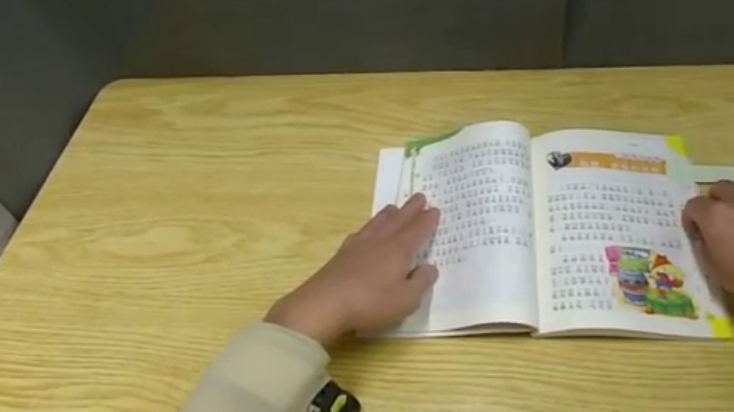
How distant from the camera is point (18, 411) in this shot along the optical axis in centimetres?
56.1

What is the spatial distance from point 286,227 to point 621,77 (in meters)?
0.37

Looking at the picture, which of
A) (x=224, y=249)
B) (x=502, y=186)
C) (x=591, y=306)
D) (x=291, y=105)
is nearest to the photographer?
(x=591, y=306)

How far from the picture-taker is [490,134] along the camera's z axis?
594 millimetres

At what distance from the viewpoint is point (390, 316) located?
48.2 centimetres

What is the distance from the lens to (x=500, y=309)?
0.51 meters

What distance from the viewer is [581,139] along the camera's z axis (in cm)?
59.5

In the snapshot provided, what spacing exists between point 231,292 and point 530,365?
253 mm

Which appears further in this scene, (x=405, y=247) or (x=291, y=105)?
(x=291, y=105)

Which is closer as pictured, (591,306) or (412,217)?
(591,306)

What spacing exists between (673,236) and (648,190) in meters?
0.05

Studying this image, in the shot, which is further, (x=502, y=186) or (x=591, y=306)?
(x=502, y=186)

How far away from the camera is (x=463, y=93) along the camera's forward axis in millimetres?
686

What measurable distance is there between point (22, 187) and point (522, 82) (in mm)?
503

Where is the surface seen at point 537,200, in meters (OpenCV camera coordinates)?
(0.140, -0.005, 0.561)

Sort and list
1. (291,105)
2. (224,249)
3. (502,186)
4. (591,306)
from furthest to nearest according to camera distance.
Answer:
(291,105) > (224,249) > (502,186) > (591,306)

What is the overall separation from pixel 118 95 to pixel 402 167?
35.9cm

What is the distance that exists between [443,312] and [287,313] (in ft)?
0.42

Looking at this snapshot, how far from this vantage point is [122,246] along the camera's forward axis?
0.65 metres

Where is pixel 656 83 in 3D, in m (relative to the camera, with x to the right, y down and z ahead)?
(0.285, -0.133, 0.648)

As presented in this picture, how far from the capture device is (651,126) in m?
0.60

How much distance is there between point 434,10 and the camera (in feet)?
2.06

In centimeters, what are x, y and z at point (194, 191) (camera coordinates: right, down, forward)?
(-16.1, -1.6, 67.1)
